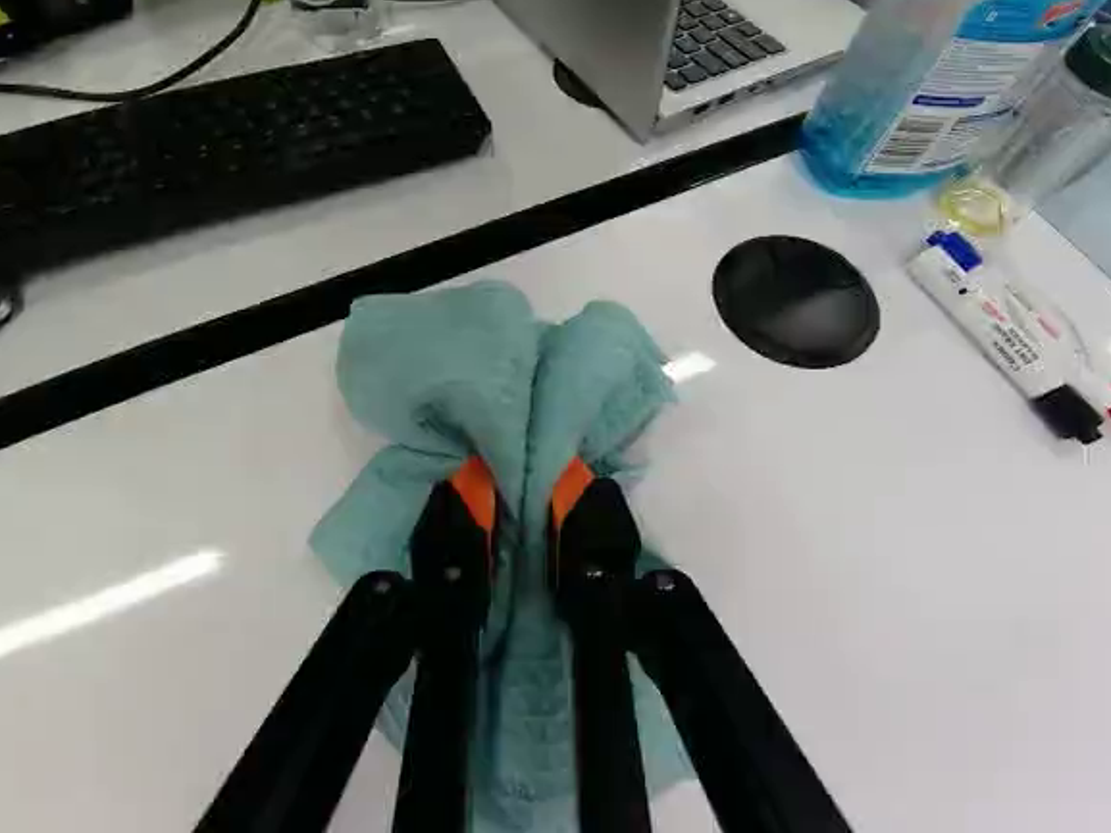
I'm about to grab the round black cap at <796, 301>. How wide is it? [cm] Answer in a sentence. Side to side, the width of the round black cap at <796, 301> is about 9.3 centimeters.
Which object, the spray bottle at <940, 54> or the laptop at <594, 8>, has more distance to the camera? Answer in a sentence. Given the spray bottle at <940, 54> and the laptop at <594, 8>, the farther one from the lens is the laptop.
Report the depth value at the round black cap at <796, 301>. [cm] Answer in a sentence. In camera coordinates, the round black cap at <796, 301> has a depth of 25.5 centimeters.
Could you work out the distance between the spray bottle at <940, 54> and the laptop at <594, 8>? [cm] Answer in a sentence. Between the spray bottle at <940, 54> and the laptop at <594, 8>, the distance is 18.3 centimeters.
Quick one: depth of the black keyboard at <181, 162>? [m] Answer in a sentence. In this image, the depth of the black keyboard at <181, 162> is roughly 0.260 meters.
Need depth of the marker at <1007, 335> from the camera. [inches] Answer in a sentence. Looking through the camera, the marker at <1007, 335> is about 9.0 inches away.
